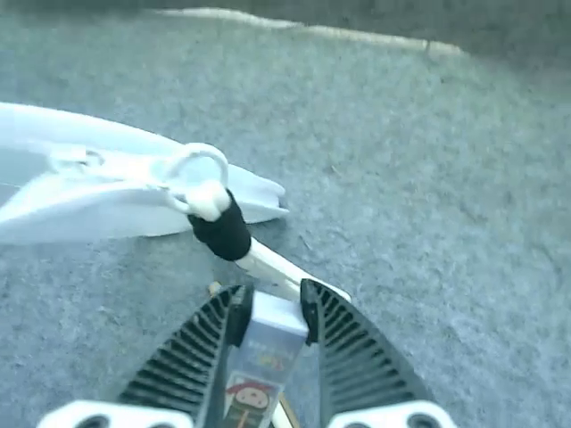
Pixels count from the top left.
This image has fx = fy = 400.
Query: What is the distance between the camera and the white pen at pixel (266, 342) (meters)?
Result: It's roughly 0.119 meters from the lens.
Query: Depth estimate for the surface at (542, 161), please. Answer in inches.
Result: 10.7 inches, roughly.
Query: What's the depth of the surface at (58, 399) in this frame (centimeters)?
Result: 28.5 centimeters, roughly.
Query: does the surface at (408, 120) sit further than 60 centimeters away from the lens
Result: no
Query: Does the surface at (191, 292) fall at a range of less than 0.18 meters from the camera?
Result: no
